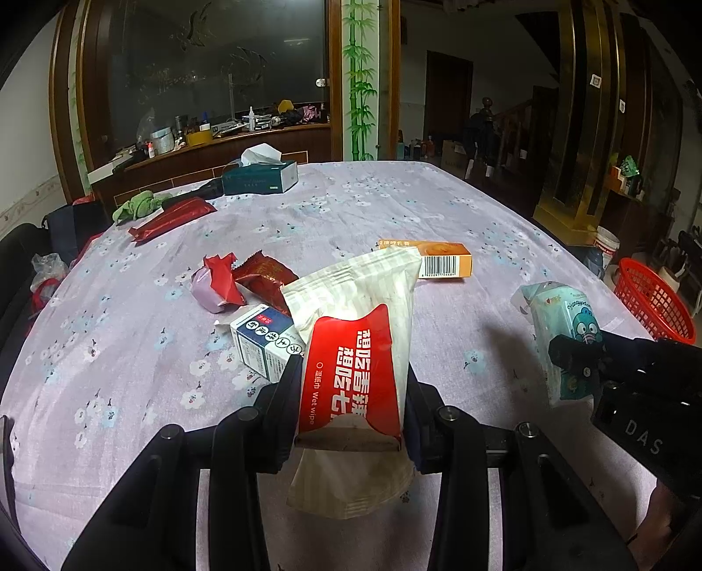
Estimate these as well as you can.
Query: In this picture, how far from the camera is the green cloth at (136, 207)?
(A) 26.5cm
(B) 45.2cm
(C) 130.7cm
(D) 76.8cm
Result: (B)
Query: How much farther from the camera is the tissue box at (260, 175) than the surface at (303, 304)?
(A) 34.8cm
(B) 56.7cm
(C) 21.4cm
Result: (A)
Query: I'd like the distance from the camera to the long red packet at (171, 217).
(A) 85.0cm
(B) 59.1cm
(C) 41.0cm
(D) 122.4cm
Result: (C)
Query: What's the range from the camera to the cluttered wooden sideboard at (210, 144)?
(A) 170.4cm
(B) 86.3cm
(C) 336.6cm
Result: (B)
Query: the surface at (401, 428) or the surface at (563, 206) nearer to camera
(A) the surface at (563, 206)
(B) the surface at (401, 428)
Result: (B)
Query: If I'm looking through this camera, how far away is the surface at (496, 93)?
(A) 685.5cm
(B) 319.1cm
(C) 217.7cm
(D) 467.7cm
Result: (B)
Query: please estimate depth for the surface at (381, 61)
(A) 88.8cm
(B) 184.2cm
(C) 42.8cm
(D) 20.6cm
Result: (A)
